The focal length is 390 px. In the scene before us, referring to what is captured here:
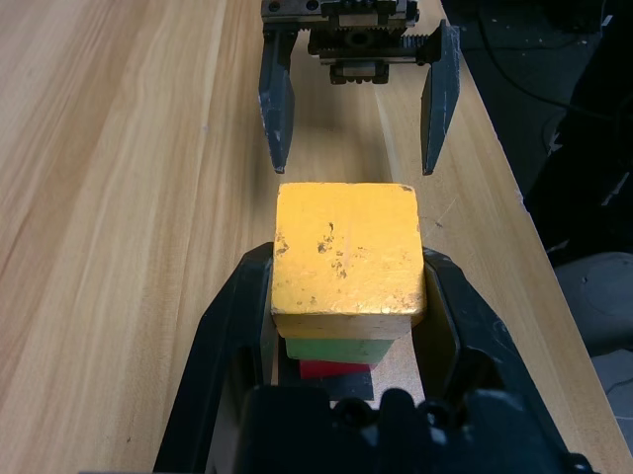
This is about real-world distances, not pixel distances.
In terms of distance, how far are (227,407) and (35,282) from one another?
22.2 centimetres

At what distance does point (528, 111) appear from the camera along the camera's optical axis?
135.2 centimetres

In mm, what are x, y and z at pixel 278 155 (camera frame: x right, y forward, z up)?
(-20, 204, 44)

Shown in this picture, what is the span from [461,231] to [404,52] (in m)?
0.118

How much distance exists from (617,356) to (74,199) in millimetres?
562

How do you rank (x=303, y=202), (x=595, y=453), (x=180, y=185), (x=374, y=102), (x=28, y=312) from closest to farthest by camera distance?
(x=303, y=202), (x=595, y=453), (x=28, y=312), (x=180, y=185), (x=374, y=102)

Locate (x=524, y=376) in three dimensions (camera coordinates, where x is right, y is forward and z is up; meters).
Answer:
(0.038, 0.071, -0.025)

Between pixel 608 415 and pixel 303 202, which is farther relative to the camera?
pixel 608 415

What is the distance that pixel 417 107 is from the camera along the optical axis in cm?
32.8

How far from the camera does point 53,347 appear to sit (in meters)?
0.210

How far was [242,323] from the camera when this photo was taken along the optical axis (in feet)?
0.274

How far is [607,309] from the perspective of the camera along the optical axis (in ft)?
1.217

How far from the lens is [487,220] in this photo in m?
0.263

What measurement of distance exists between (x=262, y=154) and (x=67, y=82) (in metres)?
0.195

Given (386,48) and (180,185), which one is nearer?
(386,48)

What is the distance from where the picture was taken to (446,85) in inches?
7.66

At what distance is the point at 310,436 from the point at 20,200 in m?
0.296

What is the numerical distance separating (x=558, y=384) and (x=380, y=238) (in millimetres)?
167

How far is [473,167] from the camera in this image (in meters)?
0.290

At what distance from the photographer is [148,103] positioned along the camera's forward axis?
0.323 meters

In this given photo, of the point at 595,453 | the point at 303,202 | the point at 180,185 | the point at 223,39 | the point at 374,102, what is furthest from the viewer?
the point at 223,39

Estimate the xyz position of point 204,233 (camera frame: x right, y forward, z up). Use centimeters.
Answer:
(-7.3, 25.3, 0.3)

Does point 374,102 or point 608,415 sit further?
point 374,102
